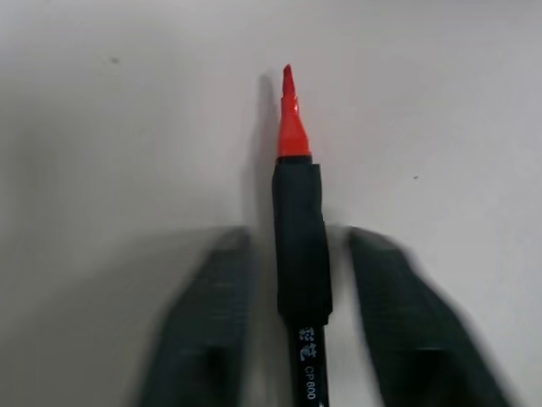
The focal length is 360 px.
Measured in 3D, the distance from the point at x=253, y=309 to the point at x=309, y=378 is 24 mm.
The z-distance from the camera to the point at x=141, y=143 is 108 mm.
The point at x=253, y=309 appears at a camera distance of 104 mm.
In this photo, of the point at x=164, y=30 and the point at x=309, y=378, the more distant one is the point at x=164, y=30.
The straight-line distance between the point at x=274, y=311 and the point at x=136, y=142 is 66 mm.
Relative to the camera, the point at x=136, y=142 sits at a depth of 108 mm.
